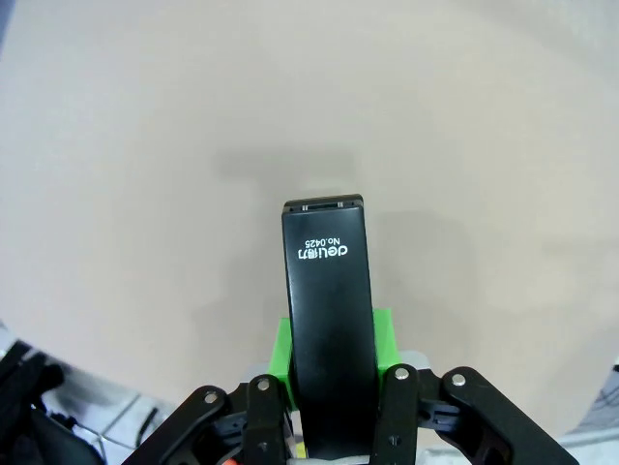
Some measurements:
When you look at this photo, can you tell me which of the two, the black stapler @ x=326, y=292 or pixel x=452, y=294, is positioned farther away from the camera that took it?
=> pixel x=452, y=294
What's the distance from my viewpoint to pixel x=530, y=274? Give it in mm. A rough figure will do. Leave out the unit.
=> 212
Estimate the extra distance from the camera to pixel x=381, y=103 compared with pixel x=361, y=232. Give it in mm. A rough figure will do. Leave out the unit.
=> 75
